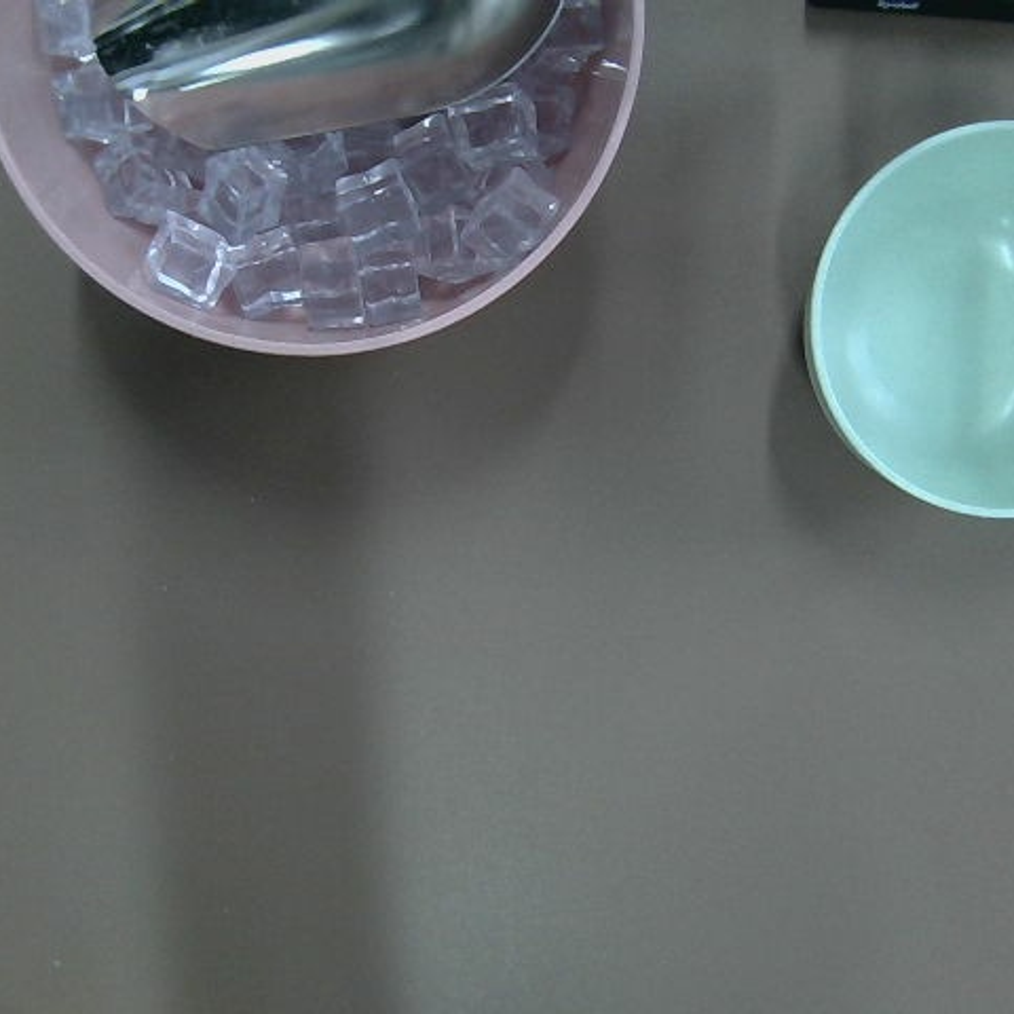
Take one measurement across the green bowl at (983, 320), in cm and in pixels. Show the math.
Physical size ~ 13.6 cm
Edges: (984, 123), (984, 516)
Size in the image = 516 - 123 = 393 px
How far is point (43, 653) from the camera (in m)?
0.393
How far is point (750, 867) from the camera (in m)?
0.398
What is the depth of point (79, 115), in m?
0.327
